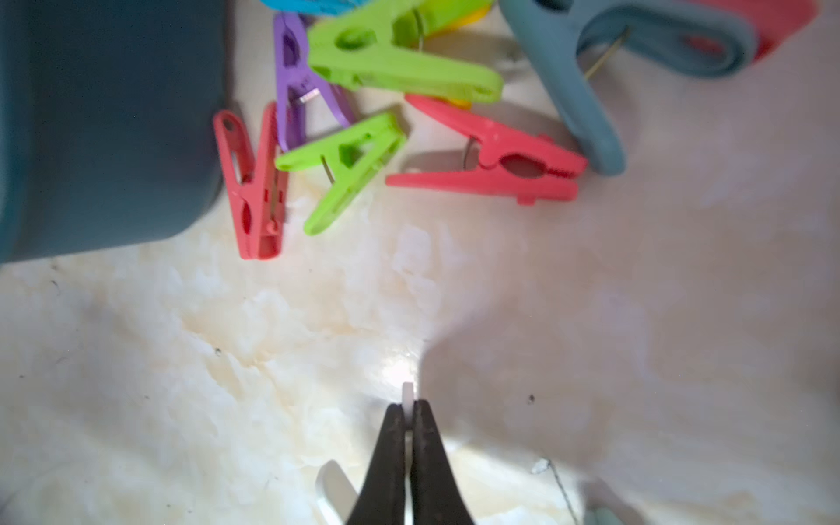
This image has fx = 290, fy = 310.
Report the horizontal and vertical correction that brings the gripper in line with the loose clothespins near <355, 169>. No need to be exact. Left by 20 mm and up by 68 mm
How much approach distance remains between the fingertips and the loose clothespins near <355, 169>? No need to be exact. Roughly 40 mm
